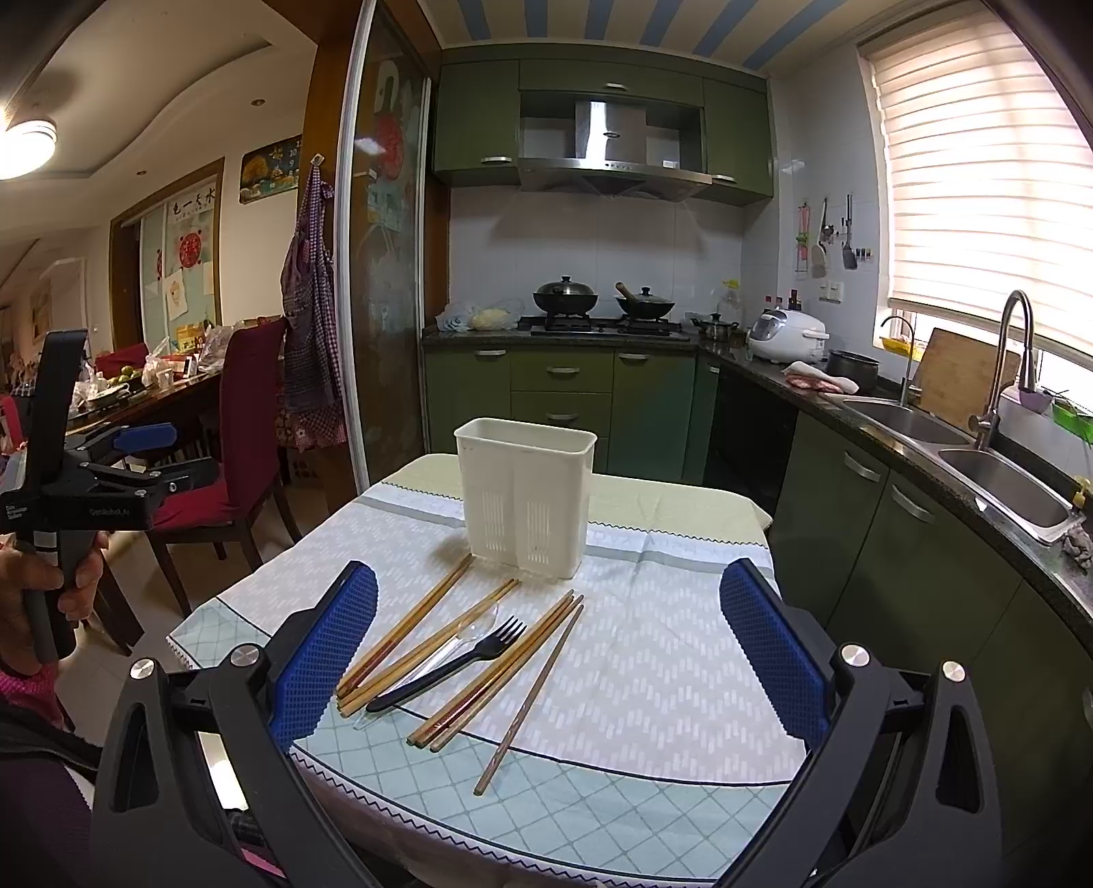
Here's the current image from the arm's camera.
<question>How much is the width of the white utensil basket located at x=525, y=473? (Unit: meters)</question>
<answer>Somewhere near 0.139 m.</answer>
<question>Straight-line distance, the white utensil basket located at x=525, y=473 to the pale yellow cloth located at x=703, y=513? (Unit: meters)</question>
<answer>I get 0.320 m.</answer>
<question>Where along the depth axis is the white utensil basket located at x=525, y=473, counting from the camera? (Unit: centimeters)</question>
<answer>Estimated at 42.3 cm.</answer>
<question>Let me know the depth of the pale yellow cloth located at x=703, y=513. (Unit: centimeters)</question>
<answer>It's about 59.7 cm away.</answer>
